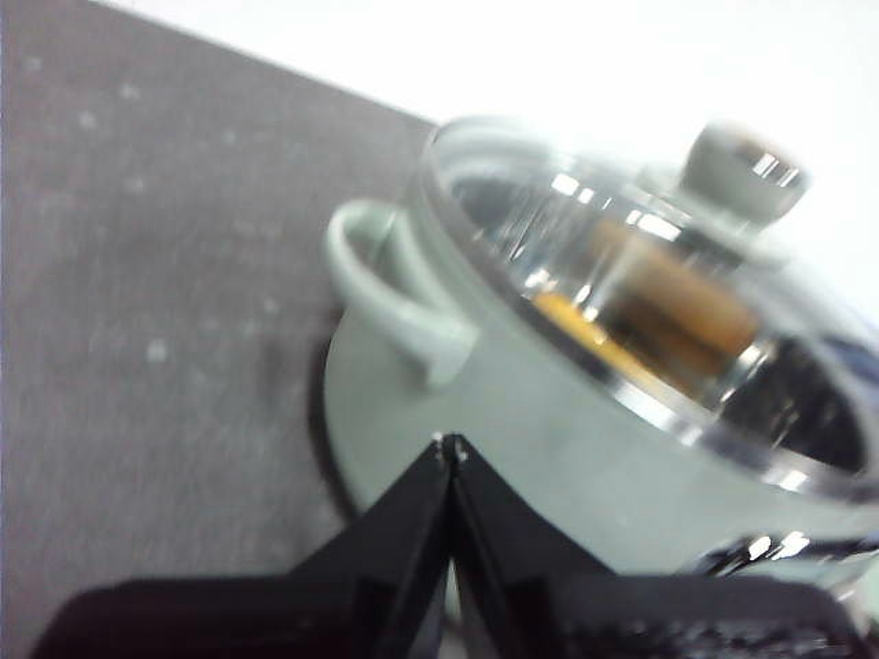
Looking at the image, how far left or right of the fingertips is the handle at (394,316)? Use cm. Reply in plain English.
The side offset from the fingertips to the handle at (394,316) works out to 1.7 cm left.
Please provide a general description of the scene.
A pale green pot with a transparent lid rests on a dark grey surface, and something orange-brown is visible through the lid. The dark tips of a gripper appear at the bottom of the view, in front of the pot. The image is somewhat blurred, and the background at the upper right is bright white.
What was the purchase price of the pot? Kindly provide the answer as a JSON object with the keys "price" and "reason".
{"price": null, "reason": "The purchase price cannot be determined from the photograph."}
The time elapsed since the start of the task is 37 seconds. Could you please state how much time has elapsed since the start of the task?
The time elapsed since the start of the task is 37 seconds.
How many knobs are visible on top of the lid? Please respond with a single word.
One
